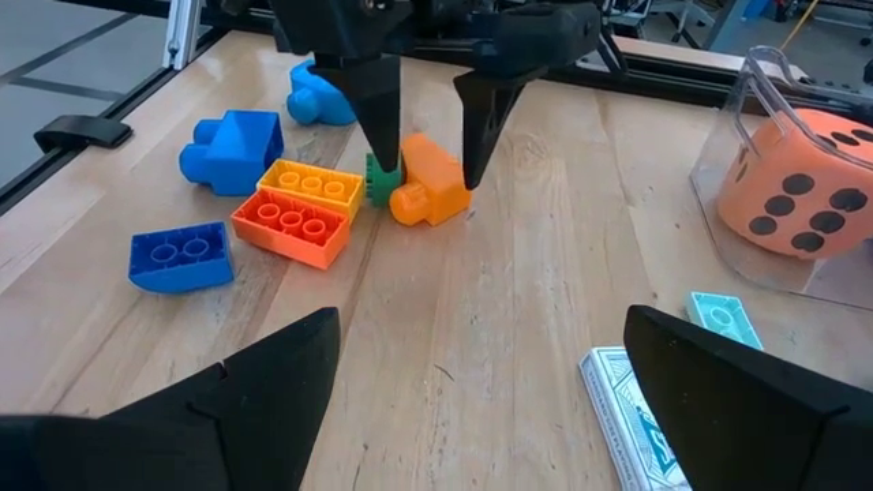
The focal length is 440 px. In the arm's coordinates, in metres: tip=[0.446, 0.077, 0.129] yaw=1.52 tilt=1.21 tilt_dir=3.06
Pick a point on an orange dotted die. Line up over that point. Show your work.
Orange dotted die: pixel (795, 205)
Where the gripper would land: below the image
Offset right in the image ≈ 0.239 m
Offset up in the image ≈ 0.172 m
Image right, in the arm's axes = (cos(yaw), sin(yaw)) = (cos(1.52), sin(1.52)) = (0.051, 0.999)
Image up, in the arm's axes = (-sin(yaw), cos(yaw)) = (-0.999, 0.051)
Move = offset right × image right + offset up × image up = 0.239 × (0.051, 0.999) + 0.172 × (-0.999, 0.051) = (-0.160, 0.248) m
Target = tip + move = (0.446, 0.077) + (-0.160, 0.248) = (0.286, 0.325) m
Length of the move = √((-0.160)² + 0.248²) = 0.295 m
Already lined up (within 0.02 m)? 0.295 ≥ 0.02, so no
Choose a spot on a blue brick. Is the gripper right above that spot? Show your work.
Blue brick: pixel (180, 257)
Where the gripper would land: below the image
Offset right in the image ≈ -0.146 m
Offset up in the image ≈ 0.108 m
Image right, in the arm's axes = (cos(yaw), sin(yaw)) = (cos(1.52), sin(1.52)) = (0.051, 0.999)
Image up, in the arm's axes = (-sin(yaw), cos(yaw)) = (-0.999, 0.051)
Move = offset right × image right + offset up × image up = -0.146 × (0.051, 0.999) + 0.108 × (-0.999, 0.051) = (-0.115, -0.140) m
Target = tip + move = (0.446, 0.077) + (-0.115, -0.140) = (0.331, -0.063) m
Length of the move = √((-0.115)² + (-0.140)²) = 0.181 m
Lined up (within 0.02 m)? 0.181 ≥ 0.02, so no
